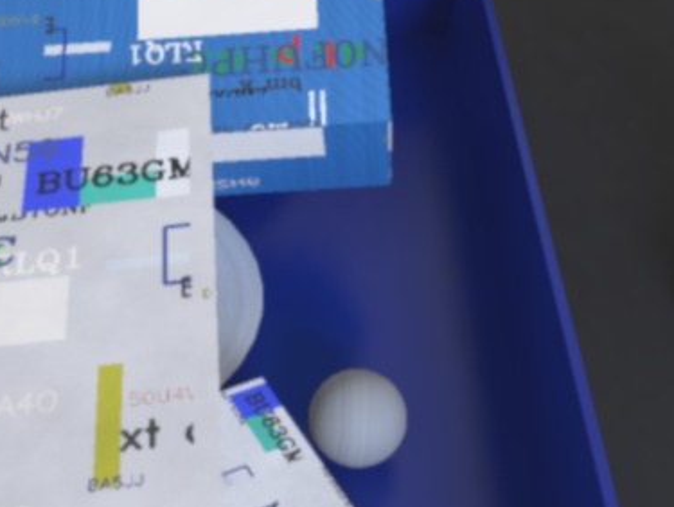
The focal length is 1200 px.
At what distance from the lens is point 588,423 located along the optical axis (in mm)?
431

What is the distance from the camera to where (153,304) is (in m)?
0.428

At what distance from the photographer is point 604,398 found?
0.546 m

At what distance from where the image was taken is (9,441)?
15.58 inches

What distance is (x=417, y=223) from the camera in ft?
2.046

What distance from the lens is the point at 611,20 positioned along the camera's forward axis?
0.810 meters

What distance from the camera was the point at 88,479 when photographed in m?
0.385

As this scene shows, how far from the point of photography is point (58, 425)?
0.398 meters

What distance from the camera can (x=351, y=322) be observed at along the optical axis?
563 mm
